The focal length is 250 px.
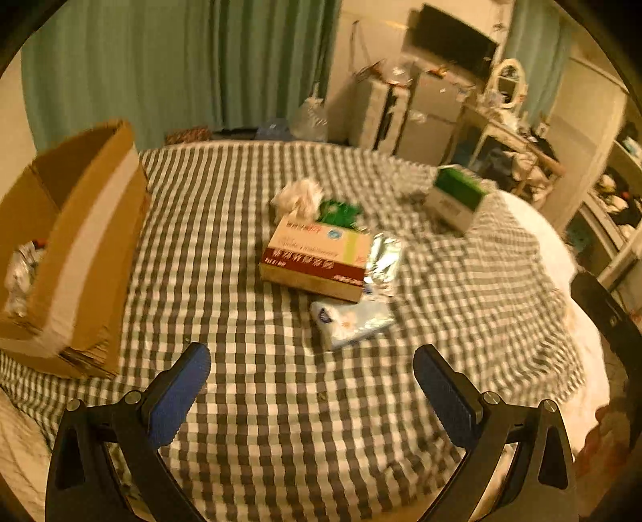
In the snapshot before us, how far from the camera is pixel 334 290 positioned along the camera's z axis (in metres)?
0.242

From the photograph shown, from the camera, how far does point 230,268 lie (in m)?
0.274

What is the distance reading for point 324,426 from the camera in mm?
186

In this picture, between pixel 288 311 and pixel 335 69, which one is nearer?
pixel 288 311

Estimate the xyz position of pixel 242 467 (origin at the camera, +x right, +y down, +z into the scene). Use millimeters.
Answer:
(-63, 168, 152)

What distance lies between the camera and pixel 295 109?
1.693 metres

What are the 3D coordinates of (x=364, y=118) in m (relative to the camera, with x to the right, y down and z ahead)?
(0.326, -1.029, 1.424)

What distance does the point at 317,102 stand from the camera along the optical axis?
1.275 meters

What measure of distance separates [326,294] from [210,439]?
7.19 inches

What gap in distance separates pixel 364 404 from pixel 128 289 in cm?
28.9

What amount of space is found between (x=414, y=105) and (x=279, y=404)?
1761mm

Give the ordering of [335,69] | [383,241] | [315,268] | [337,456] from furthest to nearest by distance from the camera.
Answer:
[335,69], [383,241], [315,268], [337,456]

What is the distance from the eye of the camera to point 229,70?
1337mm

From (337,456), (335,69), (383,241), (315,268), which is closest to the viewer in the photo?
(337,456)

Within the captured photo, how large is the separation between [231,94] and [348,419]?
2.148 metres

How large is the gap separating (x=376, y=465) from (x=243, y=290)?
0.734ft

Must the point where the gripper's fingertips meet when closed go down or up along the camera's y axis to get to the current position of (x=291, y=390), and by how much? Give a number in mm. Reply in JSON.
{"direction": "down", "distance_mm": 75}

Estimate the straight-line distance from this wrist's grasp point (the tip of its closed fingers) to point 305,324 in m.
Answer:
0.119

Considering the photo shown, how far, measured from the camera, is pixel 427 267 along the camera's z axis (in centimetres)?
30.8

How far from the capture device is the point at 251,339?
8.93 inches

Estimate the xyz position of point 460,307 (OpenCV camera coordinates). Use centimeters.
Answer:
(18.5, 4.9, 27.5)

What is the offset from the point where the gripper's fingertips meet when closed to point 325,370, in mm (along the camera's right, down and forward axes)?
(9, 60, 89)

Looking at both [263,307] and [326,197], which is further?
[326,197]

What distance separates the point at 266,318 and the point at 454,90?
1.842 metres

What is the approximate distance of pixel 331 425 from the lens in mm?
187

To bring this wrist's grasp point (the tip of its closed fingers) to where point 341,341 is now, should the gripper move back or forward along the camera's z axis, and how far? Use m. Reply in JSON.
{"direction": "forward", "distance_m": 0.096}

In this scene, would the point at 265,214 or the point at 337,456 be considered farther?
the point at 265,214
